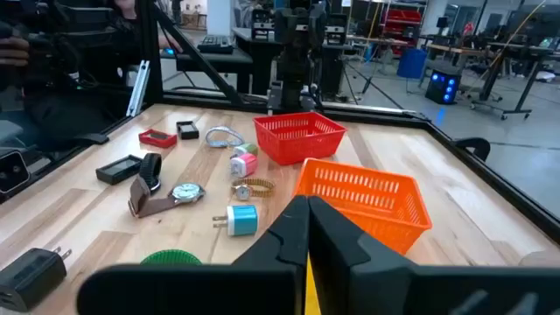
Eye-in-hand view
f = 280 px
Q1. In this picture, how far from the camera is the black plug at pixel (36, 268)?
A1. About 23.6cm.

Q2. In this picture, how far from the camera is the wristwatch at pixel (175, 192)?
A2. About 38.2cm.

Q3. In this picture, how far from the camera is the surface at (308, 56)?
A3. About 69.1cm.

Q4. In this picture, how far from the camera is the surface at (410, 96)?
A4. About 491.7cm.

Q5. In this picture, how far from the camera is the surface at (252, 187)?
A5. About 42.7cm.

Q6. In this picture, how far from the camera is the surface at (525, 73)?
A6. About 484.6cm.

